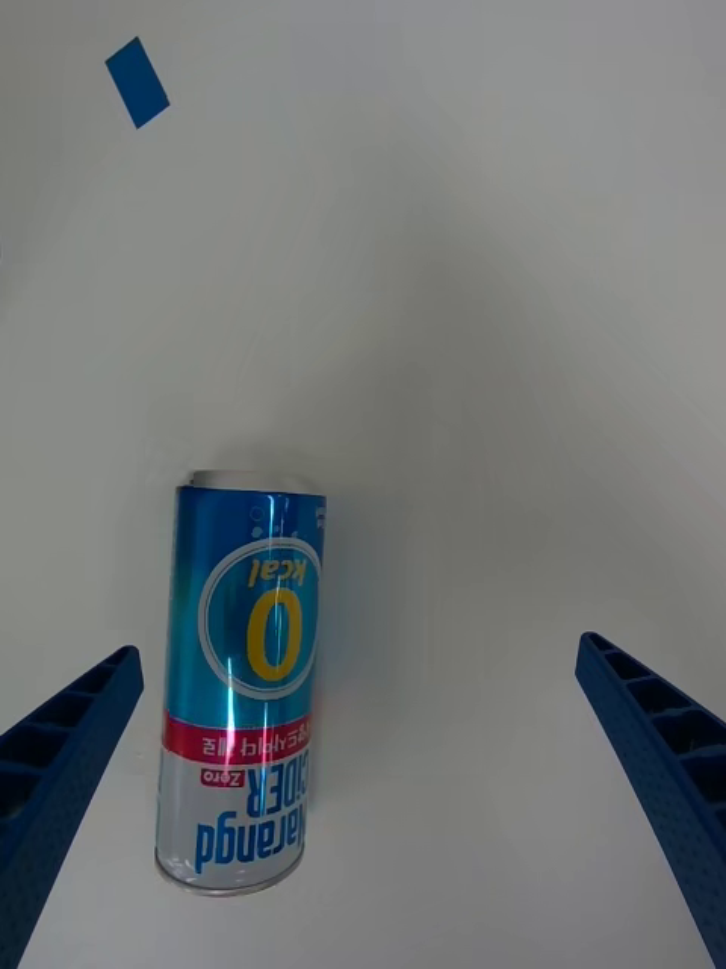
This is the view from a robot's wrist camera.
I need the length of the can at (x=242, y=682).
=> 13.0 cm
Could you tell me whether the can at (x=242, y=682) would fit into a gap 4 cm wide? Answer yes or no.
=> No
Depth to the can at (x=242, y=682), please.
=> 18.7 cm
